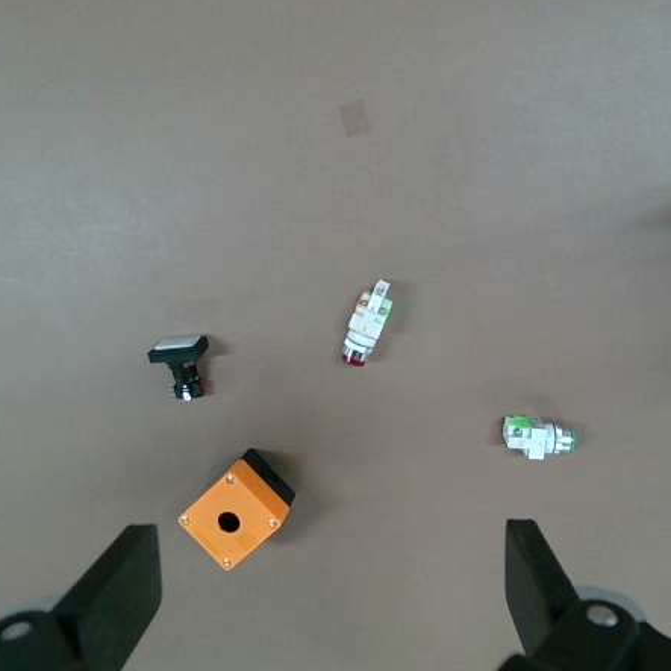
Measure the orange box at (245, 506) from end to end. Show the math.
Physical size: about 9.8 cm
Edge pixels: (203, 547), (278, 475)
Size in pixels = sqrt((278 - 203)^2 + (547 - 475)^2) = 104 px
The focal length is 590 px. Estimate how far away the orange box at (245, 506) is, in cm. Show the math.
Distance from the camera = focal length * physical size / size in pixels = 590 * 9.8 / 104 = 55.6 cm
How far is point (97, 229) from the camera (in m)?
0.591
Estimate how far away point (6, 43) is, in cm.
56.9
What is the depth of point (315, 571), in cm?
62.8
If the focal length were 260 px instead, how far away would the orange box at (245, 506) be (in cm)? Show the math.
Distance from the camera = focal length * physical size / size in pixels = 260 * 9.8 / 104 = 24.5 cm
